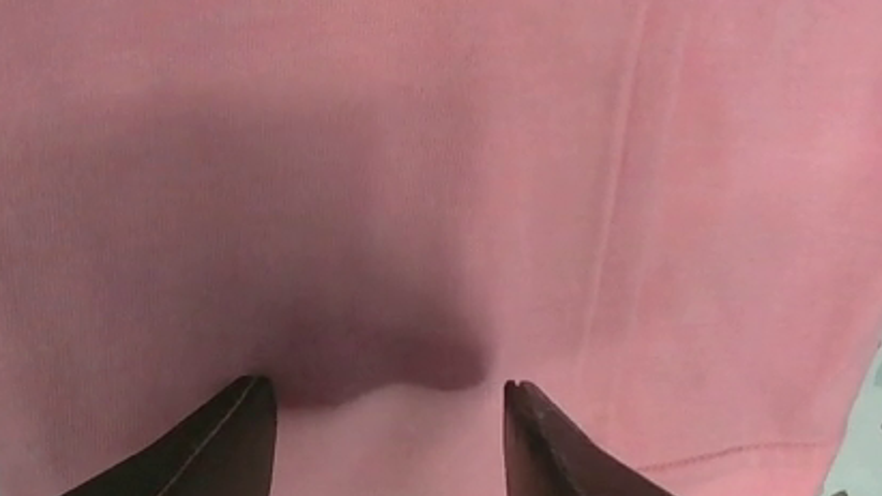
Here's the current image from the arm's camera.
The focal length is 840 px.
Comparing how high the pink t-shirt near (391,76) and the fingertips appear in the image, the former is higher.
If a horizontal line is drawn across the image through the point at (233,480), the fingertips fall above it.
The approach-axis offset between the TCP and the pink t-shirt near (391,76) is 3 cm.
